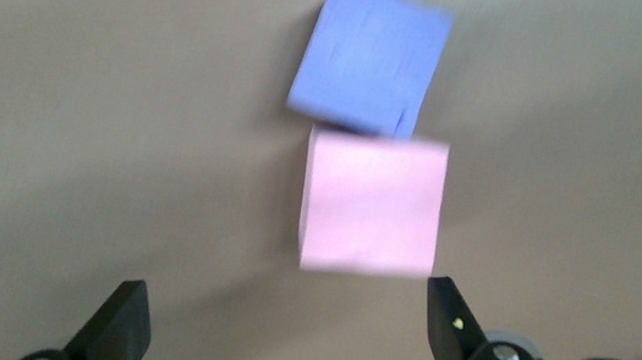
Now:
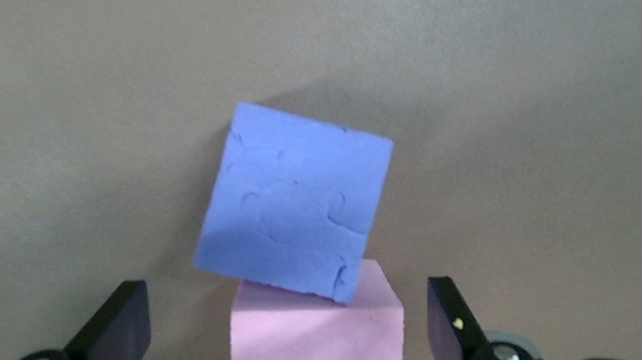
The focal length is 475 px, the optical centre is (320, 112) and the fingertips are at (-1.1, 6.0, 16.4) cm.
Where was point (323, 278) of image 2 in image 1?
[388, 120]
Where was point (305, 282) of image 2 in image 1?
[375, 119]
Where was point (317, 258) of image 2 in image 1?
[385, 104]
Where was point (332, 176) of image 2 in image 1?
[402, 42]
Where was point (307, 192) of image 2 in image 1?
[382, 52]
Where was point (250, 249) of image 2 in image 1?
[335, 90]
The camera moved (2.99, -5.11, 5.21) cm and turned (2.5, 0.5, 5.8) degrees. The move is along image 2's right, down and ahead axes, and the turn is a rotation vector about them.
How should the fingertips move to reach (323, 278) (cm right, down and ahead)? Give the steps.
In image 1: (388, 120)
Lens distortion: small
With the camera's turn undone = (388, 120) rotated by (-2.5, -0.5, -5.8) degrees = (385, 134)
Shift in y = 134 - 278 = -144 px
Pixels from centre = 134 - 112 = 22 px
Depth = (focal length · move down - pixels from centre · move ahead) / shift = (475 · (-5.11) - 22 · 5.21) / (-144) = (-2427.25 - 114.62) / (-144) = -2541.87 / (-144) = 17.7 cm
Right of the camera = (x - centre x) · depth / focal length = (323 - 320) · 17.7 / 475 = 0.1 cm
Down from the camera = (y - centre y) · depth / focal length = (278 - 112) · 17.7 / 475 = 6.2 cm
Offset = (right, down, depth) - fingertips = (0.1, 6.2, 17.7) - (-1.1, 6.0, 16.4) = (1.2, 0.2, 1.3) cm
Would closing now pinch that exact spot? maybe
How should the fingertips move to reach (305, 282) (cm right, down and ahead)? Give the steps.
In image 1: (375, 119)
Lens distortion: small
With the camera's turn undone = (375, 119) rotated by (-2.5, -0.5, -5.8) degrees = (372, 134)
Shift in y = 134 - 282 = -148 px
Pixels from centre = 134 - 112 = 22 px
Depth = (focal length · move down - pixels from centre · move ahead) / shift = (475 · (-5.11) - 22 · 5.21) / (-148) = (-2427.25 - 114.62) / (-148) = -2541.87 / (-148) = 17.2 cm
Right of the camera = (x - centre x) · depth / focal length = (305 - 320) · 17.2 / 475 = -0.5 cm
Down from the camera = (y - centre y) · depth / focal length = (282 - 112) · 17.2 / 475 = 6.2 cm
Offset = (right, down, depth) - fingertips = (-0.5, 6.2, 17.2) - (-1.1, 6.0, 16.4) = (0.6, 0.2, 0.8) cm
Would closing now pinch that exact spot? maybe
